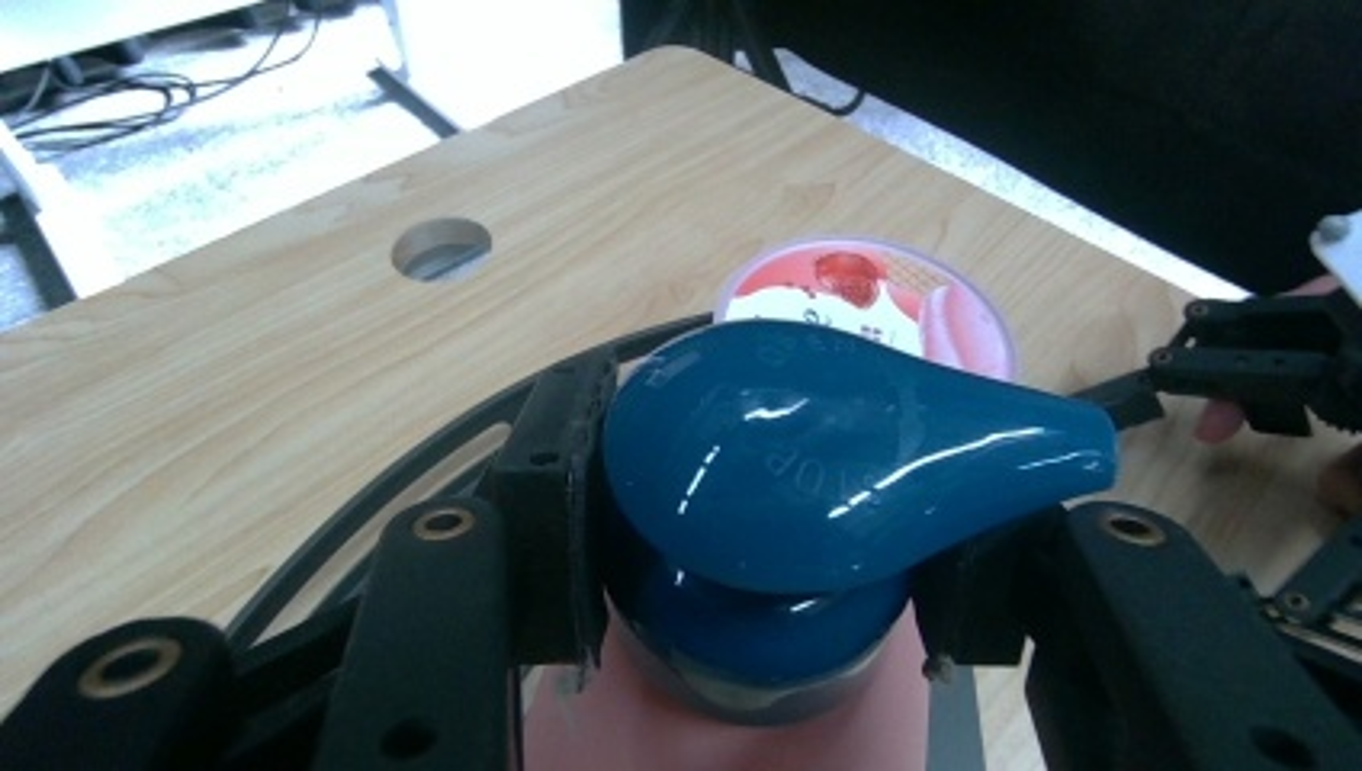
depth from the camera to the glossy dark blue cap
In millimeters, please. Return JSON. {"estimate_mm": 75}
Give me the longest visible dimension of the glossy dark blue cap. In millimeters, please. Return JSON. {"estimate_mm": 47}
